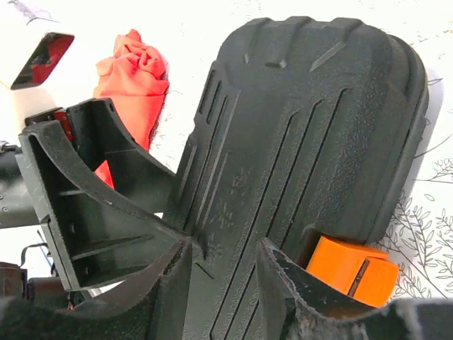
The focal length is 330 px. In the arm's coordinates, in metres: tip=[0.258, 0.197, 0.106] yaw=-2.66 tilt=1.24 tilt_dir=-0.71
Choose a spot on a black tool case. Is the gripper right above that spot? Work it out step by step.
Black tool case: at (302, 142)
Going straight down, the gripper lands at: (272, 247)
Gap right in the image ≈ 0.022 m
Gap up in the image ≈ 0.051 m
Image right, in the arm's axes = (cos(yaw), sin(yaw)) = (cos(-2.66), sin(-2.66)) = (-0.886, -0.463)
Image up, in the arm's axes = (-sin(yaw), cos(yaw)) = (0.463, -0.886)
Move = gap right × image right + gap up × image up = 0.022 × (-0.886, -0.463) + 0.051 × (0.463, -0.886) = (0.004, -0.055) m
Target = tip + move = (0.258, 0.197) + (0.004, -0.055) = (0.262, 0.142) m
Length of the move = √(0.004² + (-0.055)²) = 0.055 m
Lined up (within 0.02 m)? 0.055 ≥ 0.02, so no
